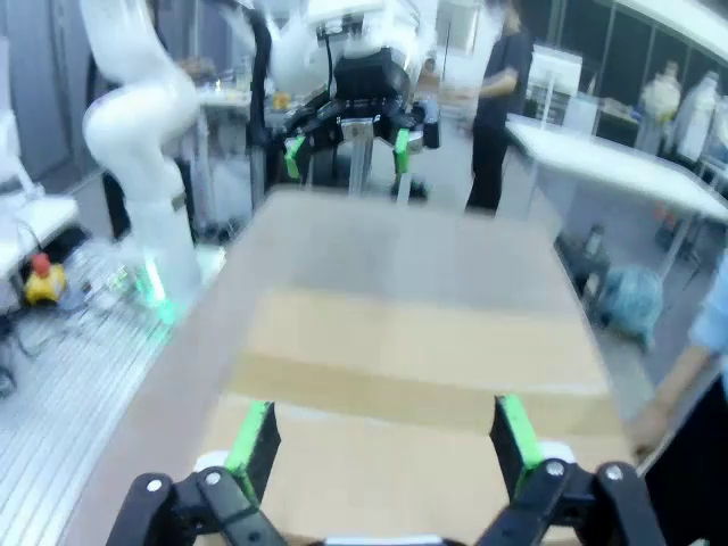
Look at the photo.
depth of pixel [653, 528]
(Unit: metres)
Roughly 0.065m.
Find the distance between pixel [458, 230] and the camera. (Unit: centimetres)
About 78.6cm from the camera.
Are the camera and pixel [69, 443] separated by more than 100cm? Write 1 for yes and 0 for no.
0
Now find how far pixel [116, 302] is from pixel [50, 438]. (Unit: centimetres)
31.9cm or so.
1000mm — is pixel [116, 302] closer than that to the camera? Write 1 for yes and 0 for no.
1
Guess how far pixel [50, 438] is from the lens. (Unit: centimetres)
Close to 45.8cm.
